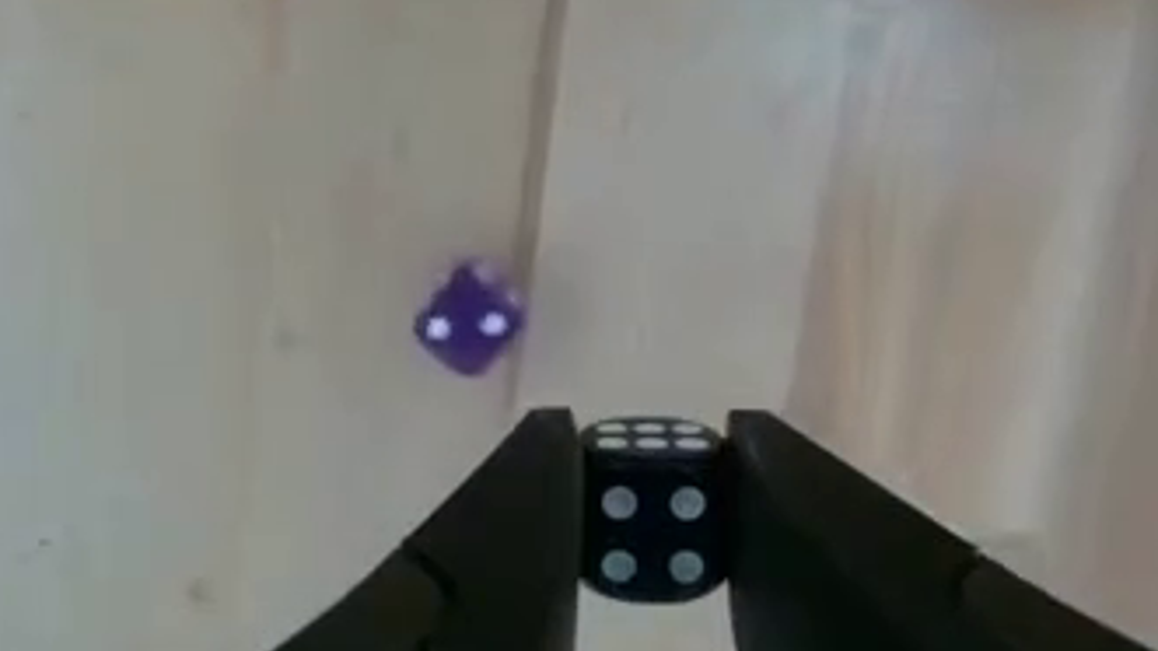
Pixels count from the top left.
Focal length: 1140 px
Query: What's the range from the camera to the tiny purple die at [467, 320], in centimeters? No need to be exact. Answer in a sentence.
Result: Along the camera's viewing axis, the tiny purple die at [467, 320] is 17cm out.
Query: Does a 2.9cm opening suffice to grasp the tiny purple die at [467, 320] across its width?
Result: Yes.
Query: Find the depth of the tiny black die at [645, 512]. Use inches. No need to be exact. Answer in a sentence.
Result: The z-distance from the camera to the tiny black die at [645, 512] is 4in.
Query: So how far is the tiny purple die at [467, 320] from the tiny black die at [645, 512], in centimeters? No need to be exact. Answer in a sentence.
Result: The direct distance between the tiny purple die at [467, 320] and the tiny black die at [645, 512] works out to 7cm.
